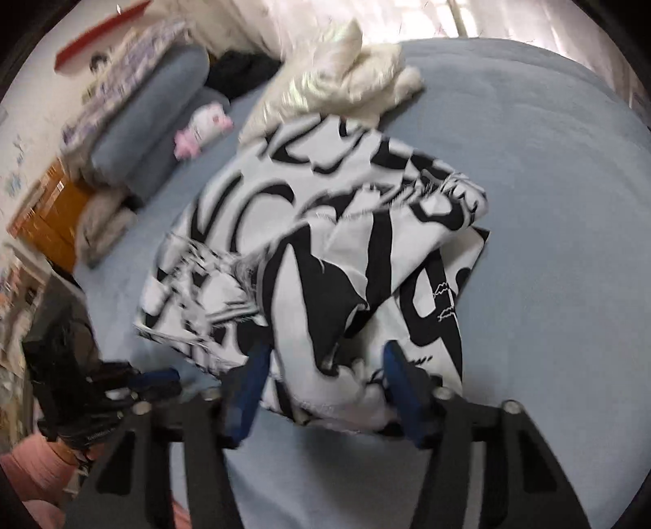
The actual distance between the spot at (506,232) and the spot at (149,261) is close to 60.2 cm.
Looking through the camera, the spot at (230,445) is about 6.0 cm away.
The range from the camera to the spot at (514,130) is 23.0 cm.
